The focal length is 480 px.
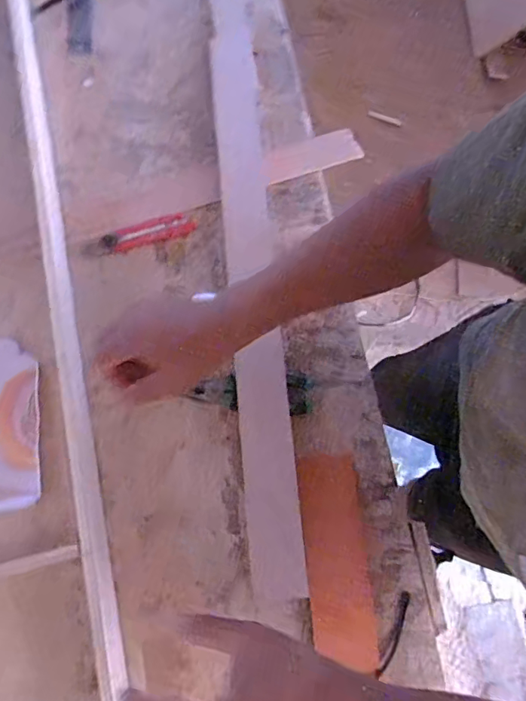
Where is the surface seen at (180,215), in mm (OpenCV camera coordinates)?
(-121, -197, 704)

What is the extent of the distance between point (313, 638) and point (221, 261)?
48.9 centimetres

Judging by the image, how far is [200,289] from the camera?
26.59 inches

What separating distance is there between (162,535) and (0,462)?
0.221 metres

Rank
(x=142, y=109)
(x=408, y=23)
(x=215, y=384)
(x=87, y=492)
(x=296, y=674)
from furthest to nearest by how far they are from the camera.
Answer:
(x=142, y=109) > (x=408, y=23) > (x=215, y=384) > (x=87, y=492) > (x=296, y=674)

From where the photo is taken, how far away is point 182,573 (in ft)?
1.858

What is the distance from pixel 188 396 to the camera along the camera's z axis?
2.003ft

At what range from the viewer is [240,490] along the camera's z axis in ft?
2.019

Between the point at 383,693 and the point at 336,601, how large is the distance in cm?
16.6

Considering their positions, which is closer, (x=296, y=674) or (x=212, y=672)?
(x=296, y=674)

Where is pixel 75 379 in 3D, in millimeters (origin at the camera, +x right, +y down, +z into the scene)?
(-230, 36, 590)

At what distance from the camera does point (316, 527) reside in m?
0.584

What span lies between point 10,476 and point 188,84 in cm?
64.5

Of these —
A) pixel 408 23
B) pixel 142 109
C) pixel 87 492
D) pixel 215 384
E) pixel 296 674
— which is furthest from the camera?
pixel 142 109

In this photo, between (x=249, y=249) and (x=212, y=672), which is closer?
(x=212, y=672)

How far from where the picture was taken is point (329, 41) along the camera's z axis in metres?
0.727

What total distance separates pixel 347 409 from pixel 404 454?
33.88 inches

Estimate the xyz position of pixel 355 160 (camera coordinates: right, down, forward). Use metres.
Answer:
(0.143, -0.295, 0.744)

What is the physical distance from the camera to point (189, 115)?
2.515 feet

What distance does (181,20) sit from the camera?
2.668ft

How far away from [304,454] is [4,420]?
0.384m

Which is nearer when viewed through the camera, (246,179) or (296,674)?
(296,674)

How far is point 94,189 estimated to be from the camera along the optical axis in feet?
2.305
